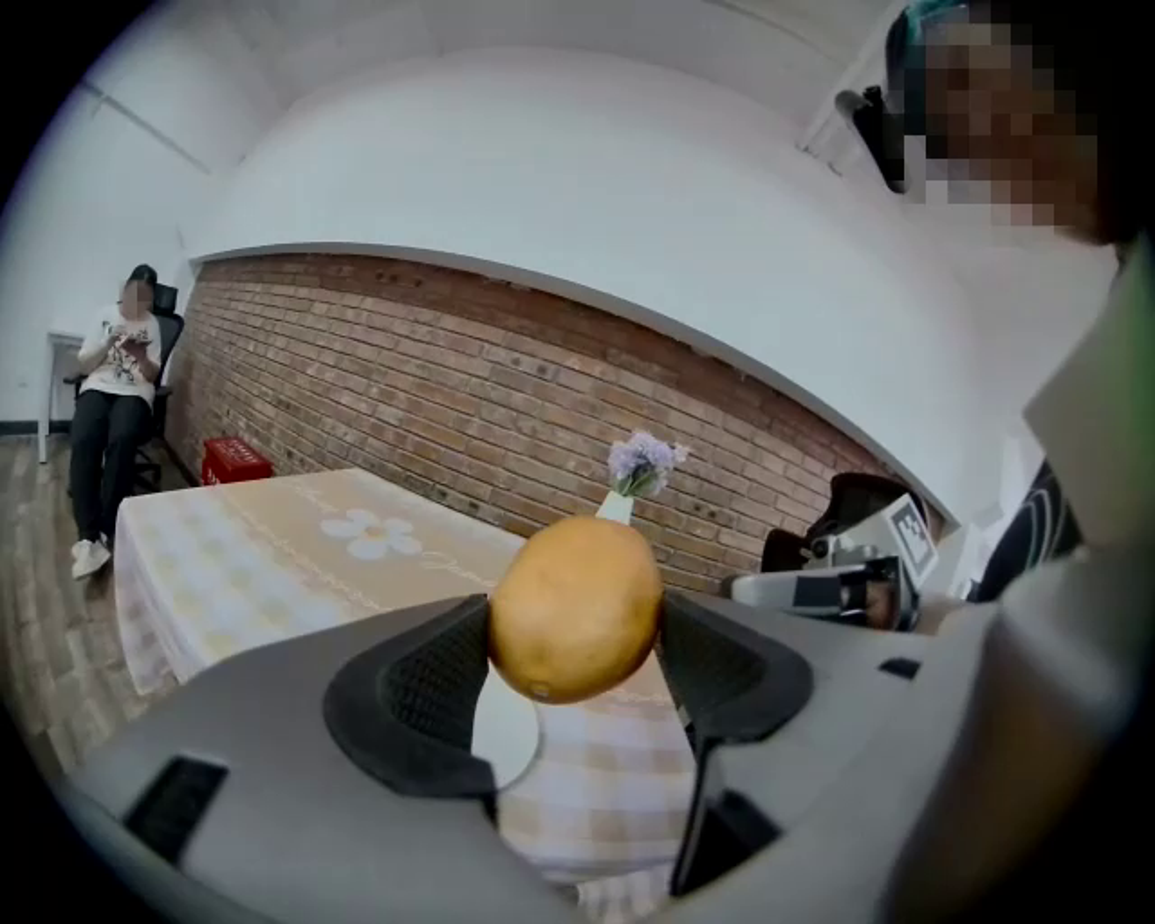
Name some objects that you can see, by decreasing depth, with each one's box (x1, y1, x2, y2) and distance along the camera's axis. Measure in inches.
white vase: [596, 491, 633, 525]; 19.9 in
purple flower bouquet: [608, 431, 689, 498]; 18.9 in

